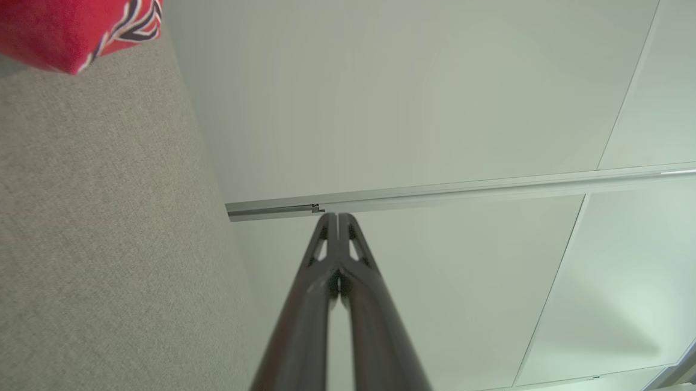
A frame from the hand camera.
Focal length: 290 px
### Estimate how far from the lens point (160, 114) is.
11.2 in

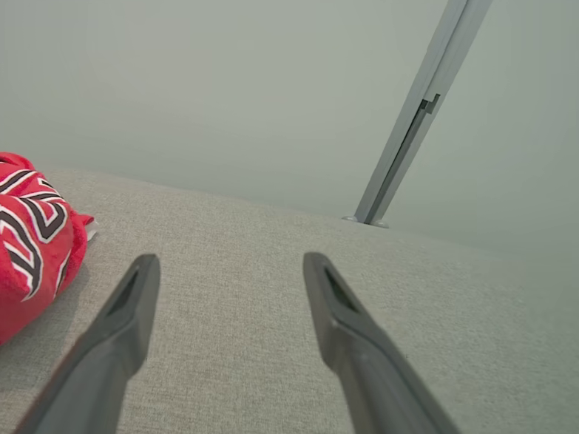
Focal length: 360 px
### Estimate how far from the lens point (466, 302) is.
14.3 in

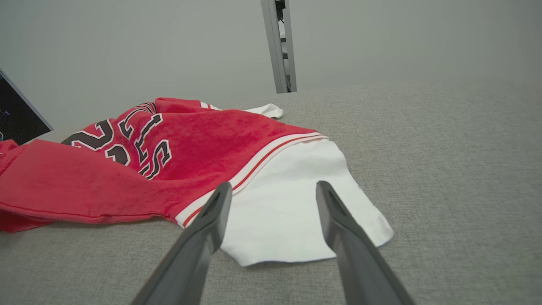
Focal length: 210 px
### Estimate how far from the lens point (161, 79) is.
26.5 in

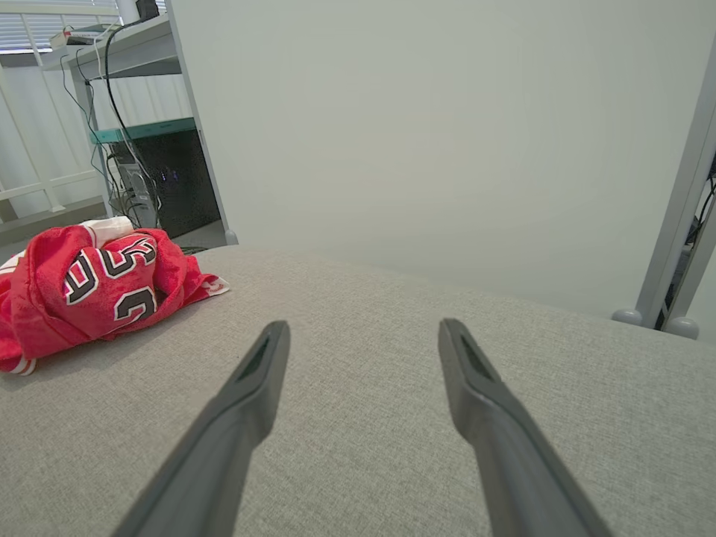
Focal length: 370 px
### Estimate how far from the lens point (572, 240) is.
22.3 in

